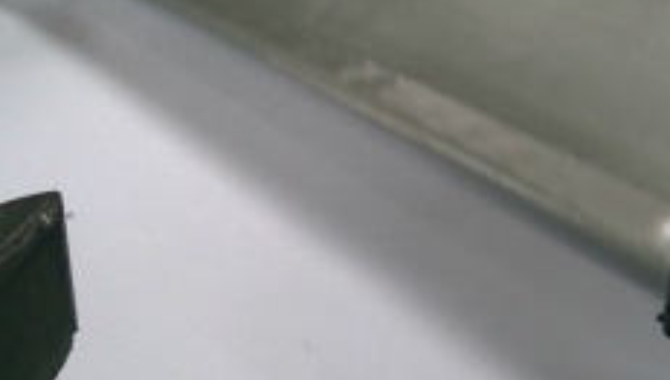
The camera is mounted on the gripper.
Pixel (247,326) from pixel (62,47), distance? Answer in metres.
About 0.203m
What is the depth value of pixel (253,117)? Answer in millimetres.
About 269mm
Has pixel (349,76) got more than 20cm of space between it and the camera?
Yep
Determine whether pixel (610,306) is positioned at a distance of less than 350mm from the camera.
Yep
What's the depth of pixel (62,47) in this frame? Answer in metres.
About 0.325m
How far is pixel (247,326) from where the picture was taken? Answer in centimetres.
About 20.8cm
